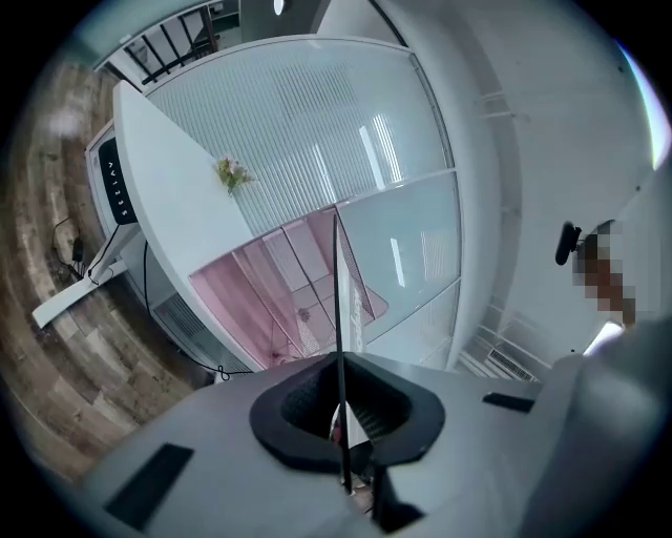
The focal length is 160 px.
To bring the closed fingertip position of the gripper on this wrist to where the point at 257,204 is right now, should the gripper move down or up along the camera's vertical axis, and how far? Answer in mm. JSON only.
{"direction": "up", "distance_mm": 374}

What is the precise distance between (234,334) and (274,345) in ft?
0.385

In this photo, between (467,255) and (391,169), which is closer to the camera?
(391,169)

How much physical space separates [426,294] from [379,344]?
0.617 m

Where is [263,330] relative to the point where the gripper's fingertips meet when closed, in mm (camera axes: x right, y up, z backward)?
(-183, -84, -227)

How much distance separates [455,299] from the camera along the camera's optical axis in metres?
1.589

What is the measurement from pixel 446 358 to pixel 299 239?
293.9cm

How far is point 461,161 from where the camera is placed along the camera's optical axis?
1.001 meters

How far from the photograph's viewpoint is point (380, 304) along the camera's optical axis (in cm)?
33.0

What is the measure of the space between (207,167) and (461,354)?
12.661 ft

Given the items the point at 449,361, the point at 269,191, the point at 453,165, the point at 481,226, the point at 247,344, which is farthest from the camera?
the point at 449,361

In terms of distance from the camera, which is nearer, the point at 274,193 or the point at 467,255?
the point at 274,193

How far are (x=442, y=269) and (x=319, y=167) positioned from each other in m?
1.308

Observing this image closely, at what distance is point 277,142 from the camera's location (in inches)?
24.08

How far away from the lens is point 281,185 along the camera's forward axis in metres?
0.691

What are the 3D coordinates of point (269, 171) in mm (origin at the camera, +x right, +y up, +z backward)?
(-328, 475, -649)

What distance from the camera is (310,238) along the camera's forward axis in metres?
0.812

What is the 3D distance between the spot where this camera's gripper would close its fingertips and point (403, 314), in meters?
1.346

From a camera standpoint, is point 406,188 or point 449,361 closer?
point 406,188

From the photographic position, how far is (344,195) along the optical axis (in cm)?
81.5

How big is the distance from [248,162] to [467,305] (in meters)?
2.605

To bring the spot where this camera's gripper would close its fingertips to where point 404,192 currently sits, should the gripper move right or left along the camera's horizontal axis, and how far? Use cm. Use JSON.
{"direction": "right", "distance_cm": 42.6}

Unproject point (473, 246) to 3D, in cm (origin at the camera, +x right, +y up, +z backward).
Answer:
(142.8, 26.5, -138.0)

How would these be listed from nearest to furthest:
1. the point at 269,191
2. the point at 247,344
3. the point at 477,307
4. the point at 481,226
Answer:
the point at 247,344, the point at 269,191, the point at 481,226, the point at 477,307

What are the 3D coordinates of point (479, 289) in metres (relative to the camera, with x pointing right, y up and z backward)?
(1.936, -0.249, -1.755)

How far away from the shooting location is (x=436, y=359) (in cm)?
199.2

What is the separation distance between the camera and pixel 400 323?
1312mm
